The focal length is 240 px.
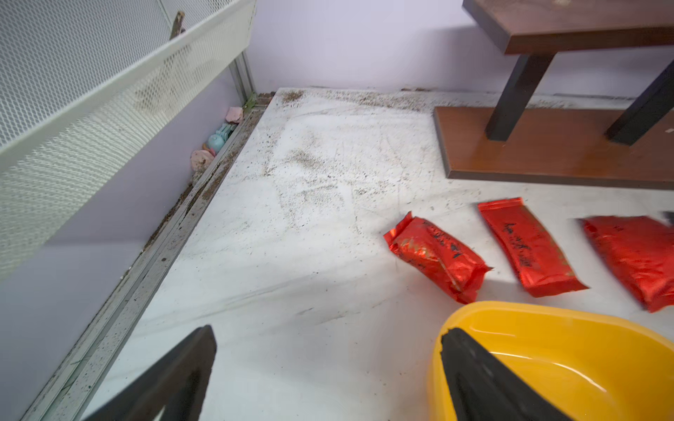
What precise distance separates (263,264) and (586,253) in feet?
1.144

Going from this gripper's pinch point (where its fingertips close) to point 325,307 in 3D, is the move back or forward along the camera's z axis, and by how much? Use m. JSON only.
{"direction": "forward", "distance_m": 0.139}

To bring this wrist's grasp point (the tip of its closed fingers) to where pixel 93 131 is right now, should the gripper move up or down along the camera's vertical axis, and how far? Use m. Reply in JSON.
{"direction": "up", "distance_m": 0.094}

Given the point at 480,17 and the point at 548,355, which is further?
the point at 480,17

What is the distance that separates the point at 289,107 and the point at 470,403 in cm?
47.7

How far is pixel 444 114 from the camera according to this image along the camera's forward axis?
389 mm

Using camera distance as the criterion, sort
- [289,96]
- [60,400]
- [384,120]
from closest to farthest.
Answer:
[60,400] < [384,120] < [289,96]

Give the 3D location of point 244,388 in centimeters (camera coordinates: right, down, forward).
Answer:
(-7.3, 14.2, 19.8)

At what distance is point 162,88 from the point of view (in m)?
0.187

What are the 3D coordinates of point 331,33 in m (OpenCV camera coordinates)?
(0.000, -0.302, 0.440)

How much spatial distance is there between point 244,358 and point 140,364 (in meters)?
0.097

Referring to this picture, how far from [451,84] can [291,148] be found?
33.5 centimetres

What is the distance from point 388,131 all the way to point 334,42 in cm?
20.1

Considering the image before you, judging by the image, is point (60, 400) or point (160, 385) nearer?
point (160, 385)

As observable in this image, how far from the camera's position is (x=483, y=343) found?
189mm

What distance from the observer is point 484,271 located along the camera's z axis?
22.6 cm

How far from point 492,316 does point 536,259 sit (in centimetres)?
12.0

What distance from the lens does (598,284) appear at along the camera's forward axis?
0.231 m

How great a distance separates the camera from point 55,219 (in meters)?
0.143

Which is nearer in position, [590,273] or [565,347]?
[565,347]

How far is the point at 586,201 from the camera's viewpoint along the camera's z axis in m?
0.289

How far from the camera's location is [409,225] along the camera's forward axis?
0.260m

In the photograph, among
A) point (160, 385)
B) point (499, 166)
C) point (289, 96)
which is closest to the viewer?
point (160, 385)

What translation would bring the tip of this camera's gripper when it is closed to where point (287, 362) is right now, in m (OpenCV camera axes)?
(-0.039, 0.077, 0.112)

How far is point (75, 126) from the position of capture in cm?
13.2

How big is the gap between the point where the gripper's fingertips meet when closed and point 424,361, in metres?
0.151

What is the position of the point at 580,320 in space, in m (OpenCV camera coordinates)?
(0.163, 0.069, 0.154)
